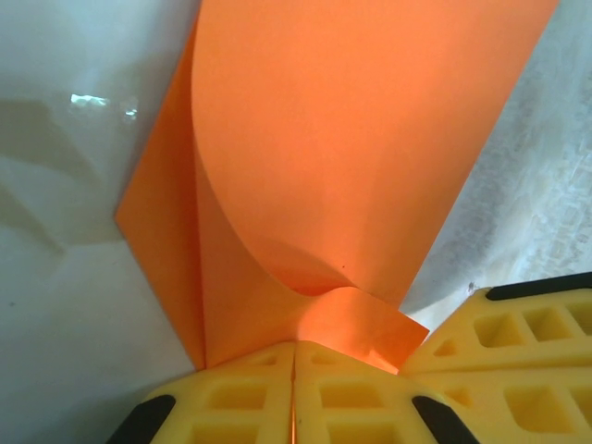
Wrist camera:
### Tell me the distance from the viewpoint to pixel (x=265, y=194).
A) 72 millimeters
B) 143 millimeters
A)

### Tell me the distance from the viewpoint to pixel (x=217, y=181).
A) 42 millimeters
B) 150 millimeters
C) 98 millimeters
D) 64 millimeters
D)

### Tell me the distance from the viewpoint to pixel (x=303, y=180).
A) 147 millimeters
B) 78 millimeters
B)

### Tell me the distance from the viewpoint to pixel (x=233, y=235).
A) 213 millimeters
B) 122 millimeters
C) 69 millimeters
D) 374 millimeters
C)

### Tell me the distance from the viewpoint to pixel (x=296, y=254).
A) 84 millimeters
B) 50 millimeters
A)

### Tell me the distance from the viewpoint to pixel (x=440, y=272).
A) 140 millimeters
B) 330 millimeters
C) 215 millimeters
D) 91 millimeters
A)

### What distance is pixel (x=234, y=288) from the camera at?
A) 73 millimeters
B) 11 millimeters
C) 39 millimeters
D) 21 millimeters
A)

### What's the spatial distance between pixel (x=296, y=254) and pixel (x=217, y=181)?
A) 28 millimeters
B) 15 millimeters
A)

